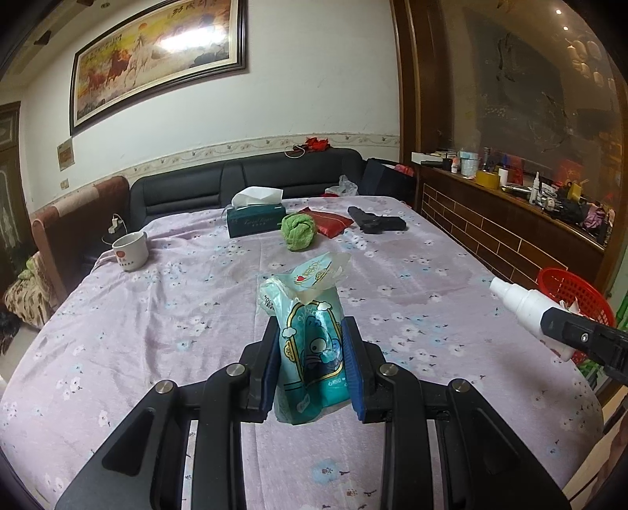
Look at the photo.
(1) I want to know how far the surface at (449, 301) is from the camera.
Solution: about 0.32 m
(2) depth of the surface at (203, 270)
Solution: about 0.42 m
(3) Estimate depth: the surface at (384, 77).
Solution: about 1.43 m
